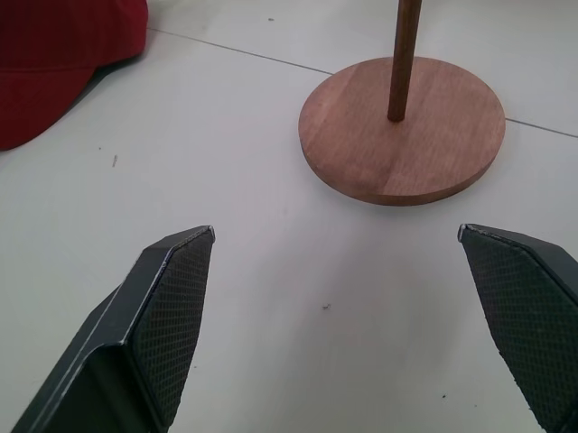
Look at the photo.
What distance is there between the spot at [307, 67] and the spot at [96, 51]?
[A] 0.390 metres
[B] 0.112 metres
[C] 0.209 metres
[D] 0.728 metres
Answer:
C
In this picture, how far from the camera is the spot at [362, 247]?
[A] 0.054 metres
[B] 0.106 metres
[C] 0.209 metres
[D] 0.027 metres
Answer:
C
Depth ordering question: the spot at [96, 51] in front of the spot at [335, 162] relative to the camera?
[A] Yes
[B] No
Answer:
B
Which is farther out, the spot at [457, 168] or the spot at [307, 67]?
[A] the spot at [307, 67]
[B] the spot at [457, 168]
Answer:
A
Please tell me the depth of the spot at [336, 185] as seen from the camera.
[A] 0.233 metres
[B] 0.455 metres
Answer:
A
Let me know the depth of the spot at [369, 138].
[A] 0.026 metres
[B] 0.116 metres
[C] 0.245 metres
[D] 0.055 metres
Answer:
C
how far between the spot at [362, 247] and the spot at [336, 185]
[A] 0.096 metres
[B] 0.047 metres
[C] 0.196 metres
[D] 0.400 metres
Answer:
B
